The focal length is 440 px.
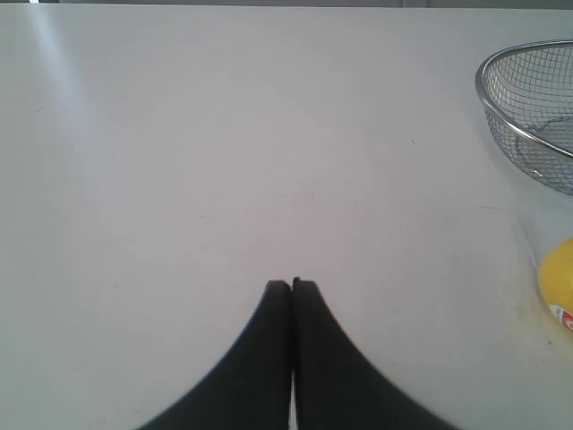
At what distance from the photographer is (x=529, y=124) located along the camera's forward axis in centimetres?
41.8

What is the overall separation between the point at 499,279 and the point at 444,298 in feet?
0.14

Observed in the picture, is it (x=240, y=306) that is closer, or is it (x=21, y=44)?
(x=240, y=306)

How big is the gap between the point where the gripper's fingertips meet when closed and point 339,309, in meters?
0.16

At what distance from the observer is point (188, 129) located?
42.2cm

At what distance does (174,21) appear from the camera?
642mm

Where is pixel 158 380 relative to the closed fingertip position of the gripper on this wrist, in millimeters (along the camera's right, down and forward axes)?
(-69, 66, 116)

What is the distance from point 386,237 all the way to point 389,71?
0.892ft

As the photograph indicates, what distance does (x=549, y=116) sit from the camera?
1.382 ft

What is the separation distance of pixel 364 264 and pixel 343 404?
238 mm

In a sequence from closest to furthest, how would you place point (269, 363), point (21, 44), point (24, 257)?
point (269, 363) < point (24, 257) < point (21, 44)

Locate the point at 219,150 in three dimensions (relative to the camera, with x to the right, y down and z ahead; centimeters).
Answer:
(-5.9, -4.0, 39.6)

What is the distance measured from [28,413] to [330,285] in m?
0.18

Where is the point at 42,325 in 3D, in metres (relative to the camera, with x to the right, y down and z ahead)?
(-0.141, 0.076, 0.258)

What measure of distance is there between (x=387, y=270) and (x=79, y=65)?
1.422 feet

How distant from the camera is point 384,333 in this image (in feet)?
0.85

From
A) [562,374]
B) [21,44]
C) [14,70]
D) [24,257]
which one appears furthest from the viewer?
[21,44]

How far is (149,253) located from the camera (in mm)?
303

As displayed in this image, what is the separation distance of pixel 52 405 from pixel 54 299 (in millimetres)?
68

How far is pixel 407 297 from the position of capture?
279 millimetres

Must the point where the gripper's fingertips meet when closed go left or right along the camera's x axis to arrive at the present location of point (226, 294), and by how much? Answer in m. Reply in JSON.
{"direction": "left", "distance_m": 0.038}

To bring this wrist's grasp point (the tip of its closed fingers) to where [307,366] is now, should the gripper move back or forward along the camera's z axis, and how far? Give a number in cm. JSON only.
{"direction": "back", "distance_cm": 4.2}

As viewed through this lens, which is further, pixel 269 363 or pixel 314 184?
pixel 314 184

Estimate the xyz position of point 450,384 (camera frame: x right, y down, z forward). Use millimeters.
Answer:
(88, 101, 237)

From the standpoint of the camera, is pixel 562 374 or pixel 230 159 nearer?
pixel 562 374

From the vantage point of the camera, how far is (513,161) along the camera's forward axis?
0.37 meters

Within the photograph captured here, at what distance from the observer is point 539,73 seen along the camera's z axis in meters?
0.42
